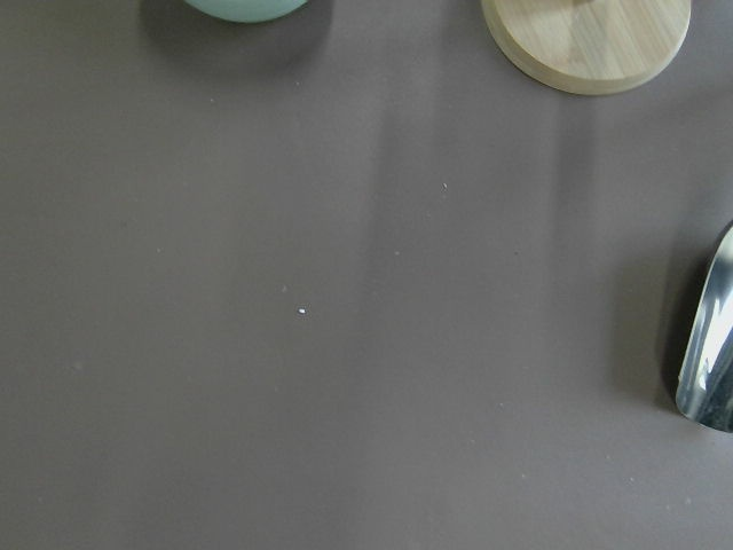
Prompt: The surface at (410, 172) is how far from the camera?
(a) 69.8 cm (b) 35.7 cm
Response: b

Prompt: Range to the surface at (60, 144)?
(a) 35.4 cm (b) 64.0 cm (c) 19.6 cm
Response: a

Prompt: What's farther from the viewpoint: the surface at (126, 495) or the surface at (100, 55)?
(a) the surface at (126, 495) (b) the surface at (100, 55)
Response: b

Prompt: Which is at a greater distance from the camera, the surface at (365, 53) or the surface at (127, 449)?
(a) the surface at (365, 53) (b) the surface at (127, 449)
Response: a

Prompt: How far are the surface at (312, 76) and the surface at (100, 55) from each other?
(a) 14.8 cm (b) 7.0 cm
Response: a

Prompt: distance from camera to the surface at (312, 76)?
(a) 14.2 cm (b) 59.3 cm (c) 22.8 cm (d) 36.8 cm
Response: d

